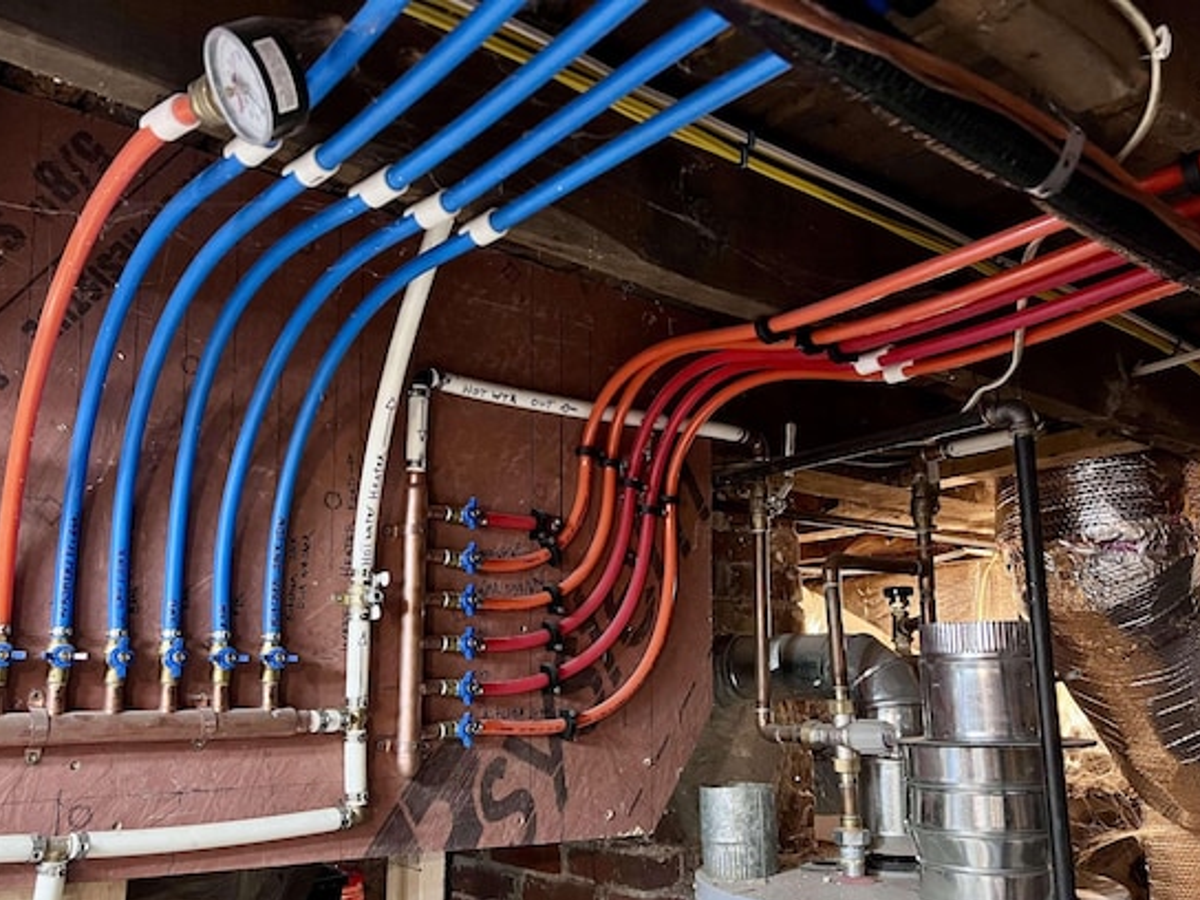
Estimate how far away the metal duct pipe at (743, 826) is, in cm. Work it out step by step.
Edges: (738, 782), (738, 882)
Actual span ≈ 14.2 cm
Span in pixels = 882 - 782 = 100 px
Focal length ≈ 1030 px
Depth = focal length · actual span / span in pixels = 1030 · 14.2 / 100 = 146.3 cm
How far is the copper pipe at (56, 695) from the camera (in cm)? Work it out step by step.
Edges: (57, 668), (54, 716)
Actual span ≈ 4.6 cm
Span in pixels = √((57 - 54)² + (716 - 668)²) = 48 px
Depth = focal length · actual span / span in pixels = 1030 · 4.6 / 48 = 98.7 cm
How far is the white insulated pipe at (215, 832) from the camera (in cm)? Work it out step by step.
Edges: (81, 849), (351, 821)
Actual span ≈ 27.7 cm
Span in pixels = √((351 - 81)² + (849 - 821)²) = 271 px
Depth = focal length · actual span / span in pixels = 1030 · 27.7 / 271 = 105.3 cm
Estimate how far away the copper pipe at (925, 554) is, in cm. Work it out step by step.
Edges: (925, 462), (924, 625)
Actual span ≈ 27.9 cm
Span in pixels = √((925 - 924)² + (625 - 462)²) = 163 px
Depth = focal length · actual span / span in pixels = 1030 · 27.9 / 163 = 176.3 cm
